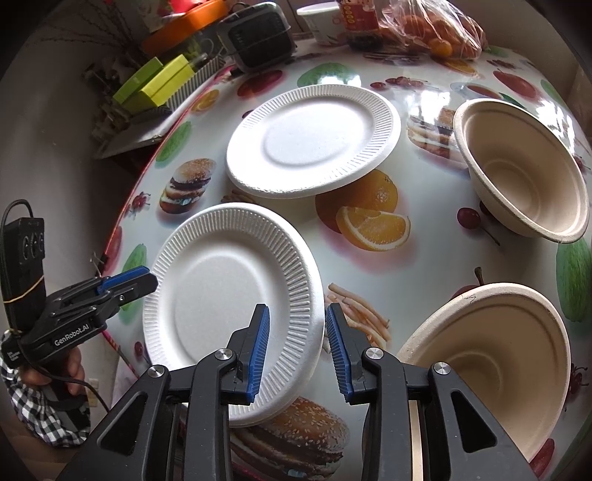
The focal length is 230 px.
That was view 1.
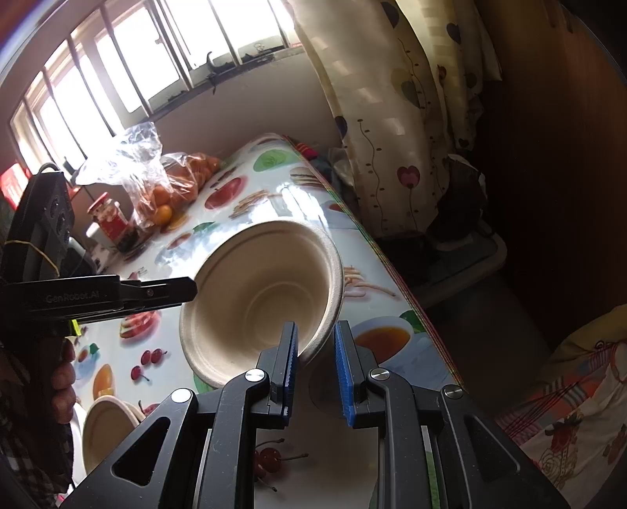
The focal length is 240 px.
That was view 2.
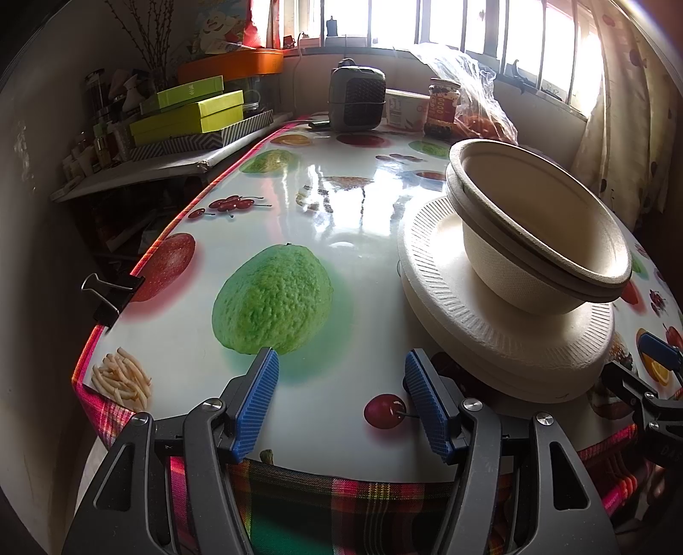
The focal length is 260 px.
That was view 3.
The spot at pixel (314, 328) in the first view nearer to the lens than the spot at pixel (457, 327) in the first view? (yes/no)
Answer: No.
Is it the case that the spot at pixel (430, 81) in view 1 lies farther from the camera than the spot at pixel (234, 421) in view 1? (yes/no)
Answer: Yes.
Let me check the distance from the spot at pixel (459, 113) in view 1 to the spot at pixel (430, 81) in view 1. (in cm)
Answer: 15.2
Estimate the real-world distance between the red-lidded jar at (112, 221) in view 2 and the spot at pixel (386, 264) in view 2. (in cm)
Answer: 52.0
